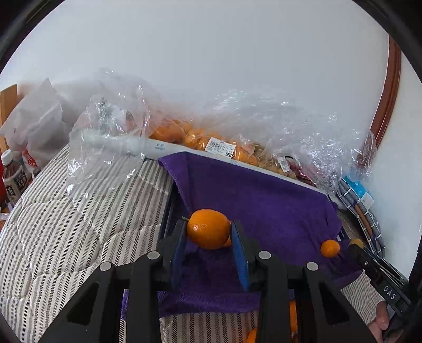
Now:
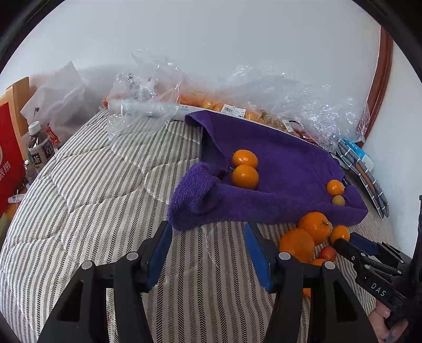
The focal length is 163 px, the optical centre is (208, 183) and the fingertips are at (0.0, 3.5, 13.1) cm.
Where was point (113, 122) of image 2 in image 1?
[72, 169]
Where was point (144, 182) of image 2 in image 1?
[101, 257]
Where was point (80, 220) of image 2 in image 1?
[43, 291]
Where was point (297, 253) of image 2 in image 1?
out of view
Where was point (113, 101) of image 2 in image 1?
[75, 140]
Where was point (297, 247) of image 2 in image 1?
out of view
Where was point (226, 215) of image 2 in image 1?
[188, 310]
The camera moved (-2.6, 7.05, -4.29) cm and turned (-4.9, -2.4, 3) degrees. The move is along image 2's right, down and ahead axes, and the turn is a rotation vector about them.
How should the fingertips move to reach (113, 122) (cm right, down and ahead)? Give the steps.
Match in image 1: (72, 169)
Lens distortion: too large to triangulate
Depth by eye ≈ 20.5 cm
Right of the camera ≈ -14.5 cm
Down from the camera ≈ -9.3 cm
Offset = (right, down, depth) - fingertips = (-14.5, -9.3, 20.5) - (0.0, 3.5, 13.1) = (-14.5, -12.8, 7.4) cm
Between the fingers? no
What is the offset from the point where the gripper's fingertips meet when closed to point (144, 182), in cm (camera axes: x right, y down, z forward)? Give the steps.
Match in image 1: (101, 257)
Lens distortion: too large to triangulate
Depth by eye ≈ 18.3 cm
Right of the camera ≈ -7.6 cm
Down from the camera ≈ 0.0 cm
Offset = (right, down, depth) - fingertips = (-7.6, 0.0, 18.3) - (0.0, 3.5, 13.1) = (-7.6, -3.5, 5.2) cm
Between the fingers? no
